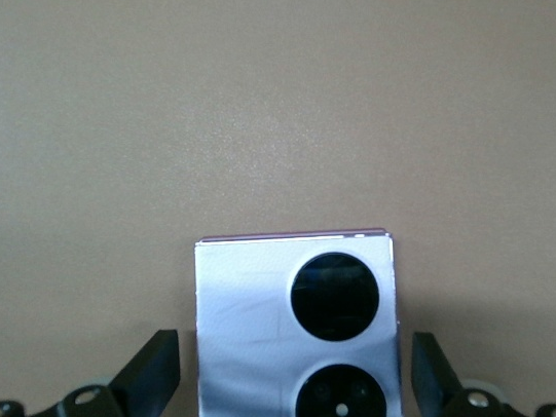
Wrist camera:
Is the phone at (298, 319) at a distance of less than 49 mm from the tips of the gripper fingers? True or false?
true
